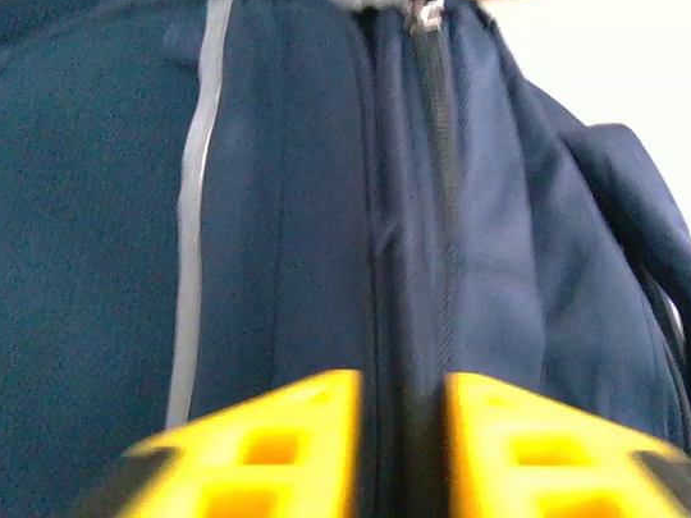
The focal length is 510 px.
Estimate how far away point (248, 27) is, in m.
0.146
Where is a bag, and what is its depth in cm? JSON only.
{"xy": [323, 140], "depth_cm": 12.3}
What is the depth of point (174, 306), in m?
0.129
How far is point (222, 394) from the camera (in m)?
0.116
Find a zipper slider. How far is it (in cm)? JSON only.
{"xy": [422, 7], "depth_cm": 12.6}
